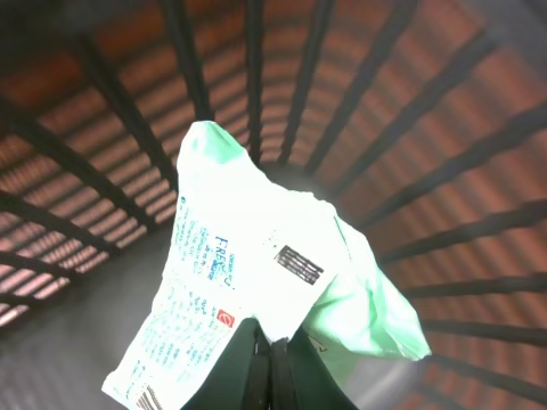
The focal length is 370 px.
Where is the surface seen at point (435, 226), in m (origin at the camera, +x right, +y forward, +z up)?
(0.098, 0.223, -0.013)

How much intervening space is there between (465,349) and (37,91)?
29.2 cm

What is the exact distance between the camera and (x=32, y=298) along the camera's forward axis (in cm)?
27.6

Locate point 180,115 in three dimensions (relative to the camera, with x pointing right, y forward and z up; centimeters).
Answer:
(-5.1, 20.3, 4.9)

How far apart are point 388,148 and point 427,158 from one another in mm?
29

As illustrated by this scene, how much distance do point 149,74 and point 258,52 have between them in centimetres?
6.0

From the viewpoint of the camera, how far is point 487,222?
0.607 ft

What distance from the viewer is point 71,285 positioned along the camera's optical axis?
29.6cm

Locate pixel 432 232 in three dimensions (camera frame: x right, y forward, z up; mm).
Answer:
(99, 230, -17)

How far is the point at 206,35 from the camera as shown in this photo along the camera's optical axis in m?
0.163

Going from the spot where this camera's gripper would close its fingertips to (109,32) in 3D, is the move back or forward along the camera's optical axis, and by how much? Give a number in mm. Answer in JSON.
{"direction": "forward", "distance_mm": 37}

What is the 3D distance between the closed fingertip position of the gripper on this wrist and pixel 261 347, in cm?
1.5

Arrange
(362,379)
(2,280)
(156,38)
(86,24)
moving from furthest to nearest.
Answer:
(362,379), (2,280), (156,38), (86,24)

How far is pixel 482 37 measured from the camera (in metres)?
0.131

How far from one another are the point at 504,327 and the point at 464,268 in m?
0.041

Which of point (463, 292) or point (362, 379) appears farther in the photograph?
point (362, 379)

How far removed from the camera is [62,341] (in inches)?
11.81

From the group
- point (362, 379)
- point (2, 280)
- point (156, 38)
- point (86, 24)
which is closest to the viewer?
point (86, 24)

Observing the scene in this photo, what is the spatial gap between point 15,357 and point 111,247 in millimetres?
123

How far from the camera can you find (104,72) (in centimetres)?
14.6

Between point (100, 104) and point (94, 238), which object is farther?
point (94, 238)

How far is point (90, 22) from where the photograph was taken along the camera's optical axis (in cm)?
12.5

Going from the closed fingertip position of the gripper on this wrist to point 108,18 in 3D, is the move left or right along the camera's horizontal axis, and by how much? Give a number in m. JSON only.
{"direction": "left", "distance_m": 0.056}

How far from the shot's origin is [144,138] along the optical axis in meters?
0.200

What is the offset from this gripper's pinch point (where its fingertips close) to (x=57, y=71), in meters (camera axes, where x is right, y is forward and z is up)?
(-0.077, 0.038, 0.083)

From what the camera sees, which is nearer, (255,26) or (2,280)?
(255,26)

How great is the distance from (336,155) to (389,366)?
0.591ft
